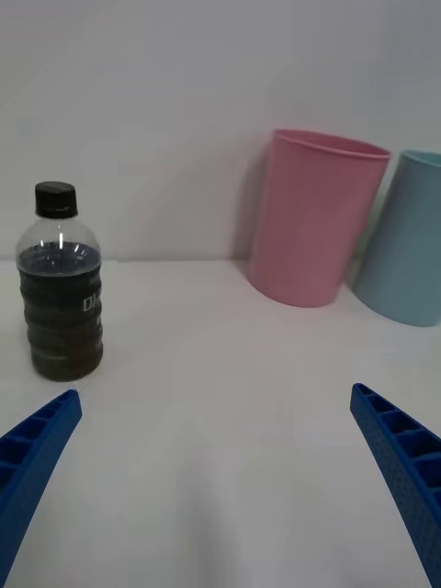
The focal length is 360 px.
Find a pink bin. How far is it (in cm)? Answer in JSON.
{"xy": [316, 203], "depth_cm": 45.5}
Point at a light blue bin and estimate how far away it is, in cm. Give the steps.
Pixel: (401, 270)
Edges: (397, 167), (397, 321)
Size in pixels = 321 - 167 = 154 px
True size ~ 21.1 cm
Distance = focal length * true size / size in pixels = 360 * 21.1 / 154 = 49.3 cm
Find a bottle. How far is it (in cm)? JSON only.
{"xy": [59, 266], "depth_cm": 26.3}
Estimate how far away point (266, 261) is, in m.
0.52
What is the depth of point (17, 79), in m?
0.42
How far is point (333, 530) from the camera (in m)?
0.24
